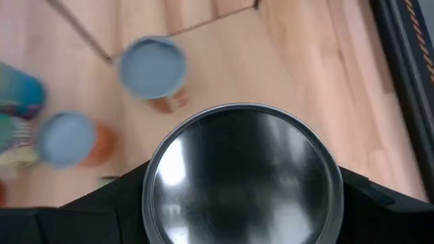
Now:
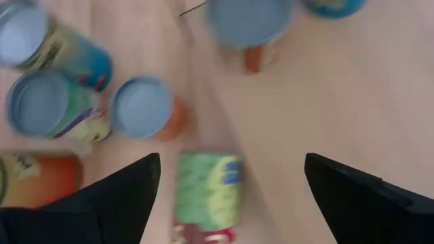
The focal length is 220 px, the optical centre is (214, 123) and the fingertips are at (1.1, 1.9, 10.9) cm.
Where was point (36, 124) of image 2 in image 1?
out of view
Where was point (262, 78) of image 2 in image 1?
[174, 117]
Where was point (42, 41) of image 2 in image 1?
out of view
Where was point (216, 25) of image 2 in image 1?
[132, 78]
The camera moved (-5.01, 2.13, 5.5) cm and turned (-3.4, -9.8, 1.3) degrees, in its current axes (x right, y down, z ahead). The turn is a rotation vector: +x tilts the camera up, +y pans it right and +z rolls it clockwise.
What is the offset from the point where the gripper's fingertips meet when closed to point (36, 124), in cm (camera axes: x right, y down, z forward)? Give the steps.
Same point in image 1: out of view, so can't triangulate
Estimated depth ≈ 20.6 cm
Right of the camera ≈ -16.9 cm
Down from the camera ≈ 0.1 cm
Offset = (right, down, depth) − fingertips = (-16.9, 0.1, 20.6) − (1.1, 1.9, 10.9) = (-18.0, -1.8, 9.7) cm
Would the fingertips close on that exact spot? no
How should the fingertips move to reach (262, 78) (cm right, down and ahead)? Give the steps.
Same point in image 1: (174, 117)
Lens distortion: small
Corrected for the turn = (174, 117) rotated by (3.4, 9.8, -1.3) degrees = (212, 105)
Parallax in x = 212 − 262 = -50 px
Pixels from centre = 212 − 214 = -2 px
Depth = (focal length × move right − pixels from centre × move ahead) / parallax = (220 × (-5.01) − (-2) × 5.5) / (-50) = (-1102.2 − (-11)) / (-50) = -1091.2 / (-50) = 21.8 cm
Right of the camera = (x − centre x) × depth / focal length = (262 − 214) × 21.8 / 220 = 4.8 cm
Down from the camera = (y − centre y) × depth / focal length = (78 − 123) × 21.8 / 220 = -4.5 cm
Offset = (right, down, depth) − fingertips = (4.8, -4.5, 21.8) − (1.1, 1.9, 10.9) = (3.7, -6.4, 10.9) cm
Would the fingertips close on that exact spot? no
